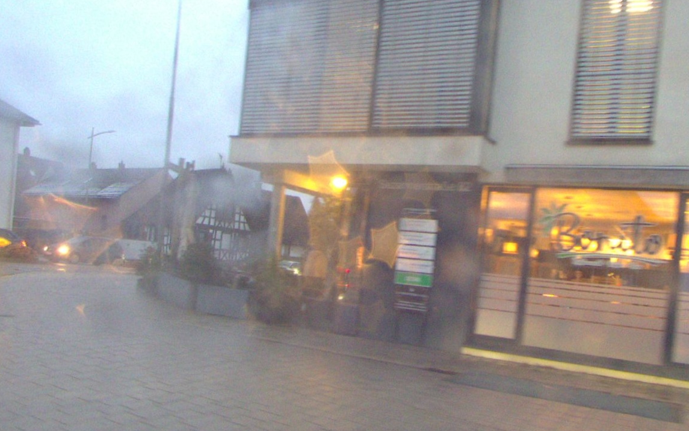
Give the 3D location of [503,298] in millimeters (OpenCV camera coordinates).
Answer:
(2619, 1308, 9528)

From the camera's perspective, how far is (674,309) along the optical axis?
8.17 m

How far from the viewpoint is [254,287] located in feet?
39.5

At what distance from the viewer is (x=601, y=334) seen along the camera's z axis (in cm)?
867

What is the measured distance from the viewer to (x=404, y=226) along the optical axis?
33.7 feet

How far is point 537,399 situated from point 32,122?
1526 inches

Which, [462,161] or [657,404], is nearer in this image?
[657,404]

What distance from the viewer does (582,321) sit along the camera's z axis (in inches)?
347

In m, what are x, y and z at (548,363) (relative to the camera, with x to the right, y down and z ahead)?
(3.17, 2.20, 8.82)

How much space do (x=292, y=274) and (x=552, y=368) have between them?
190 inches

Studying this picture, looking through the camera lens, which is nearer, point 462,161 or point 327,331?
point 462,161

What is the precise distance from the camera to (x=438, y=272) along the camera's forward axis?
9922 mm

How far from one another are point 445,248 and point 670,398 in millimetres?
4106

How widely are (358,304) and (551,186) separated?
152 inches

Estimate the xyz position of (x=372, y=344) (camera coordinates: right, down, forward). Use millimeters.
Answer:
(484, 2146, 10173)

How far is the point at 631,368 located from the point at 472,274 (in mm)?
2801

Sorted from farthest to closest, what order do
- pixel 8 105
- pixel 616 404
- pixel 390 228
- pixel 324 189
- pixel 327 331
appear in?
pixel 8 105 → pixel 324 189 → pixel 327 331 → pixel 390 228 → pixel 616 404

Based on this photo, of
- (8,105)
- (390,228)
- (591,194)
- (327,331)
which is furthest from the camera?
(8,105)

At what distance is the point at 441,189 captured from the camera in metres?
10.1

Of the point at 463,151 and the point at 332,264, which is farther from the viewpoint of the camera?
the point at 332,264

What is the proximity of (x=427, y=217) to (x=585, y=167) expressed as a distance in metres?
2.70

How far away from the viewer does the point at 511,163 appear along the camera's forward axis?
9482 millimetres

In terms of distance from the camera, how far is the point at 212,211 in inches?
2091
